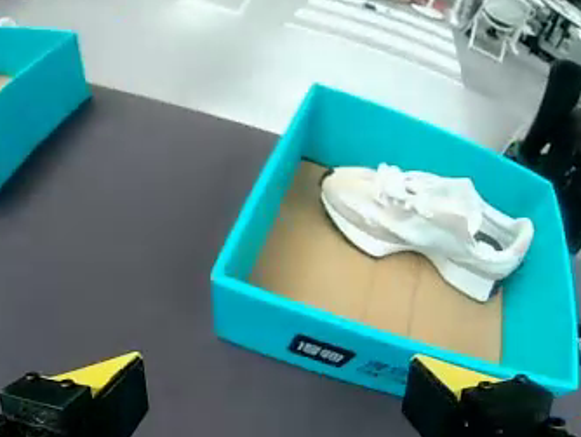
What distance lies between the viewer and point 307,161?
55.0cm

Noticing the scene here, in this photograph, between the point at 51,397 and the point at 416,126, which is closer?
the point at 51,397

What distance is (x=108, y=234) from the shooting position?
43.0 centimetres

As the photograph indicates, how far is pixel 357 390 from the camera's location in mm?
366

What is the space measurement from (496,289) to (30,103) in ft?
2.485

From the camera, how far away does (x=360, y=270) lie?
453 millimetres

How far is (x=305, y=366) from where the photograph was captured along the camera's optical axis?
36.1 centimetres

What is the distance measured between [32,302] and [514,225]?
61.5 centimetres

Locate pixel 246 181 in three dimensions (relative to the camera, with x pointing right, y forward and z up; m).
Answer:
(-0.063, 0.516, 0.052)

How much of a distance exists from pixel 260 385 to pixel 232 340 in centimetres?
5.7

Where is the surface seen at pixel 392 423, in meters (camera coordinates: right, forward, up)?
(0.114, 0.348, -0.225)

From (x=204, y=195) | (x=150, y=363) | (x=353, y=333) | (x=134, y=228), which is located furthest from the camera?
(x=204, y=195)

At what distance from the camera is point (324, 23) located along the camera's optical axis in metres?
2.729

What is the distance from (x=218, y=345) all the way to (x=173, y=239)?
14.8 cm

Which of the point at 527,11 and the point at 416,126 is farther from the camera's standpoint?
the point at 527,11

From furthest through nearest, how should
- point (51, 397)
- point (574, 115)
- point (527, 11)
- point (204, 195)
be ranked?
point (527, 11), point (574, 115), point (204, 195), point (51, 397)

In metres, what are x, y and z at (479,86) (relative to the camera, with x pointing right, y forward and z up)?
(1.570, 2.615, 1.101)

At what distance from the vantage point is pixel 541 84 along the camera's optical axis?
3.105 m

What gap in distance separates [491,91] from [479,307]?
112.26 inches

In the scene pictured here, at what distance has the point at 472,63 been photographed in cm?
288.4

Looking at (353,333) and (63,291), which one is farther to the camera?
(63,291)

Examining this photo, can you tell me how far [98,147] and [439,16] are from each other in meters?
4.277

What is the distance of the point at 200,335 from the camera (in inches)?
14.86
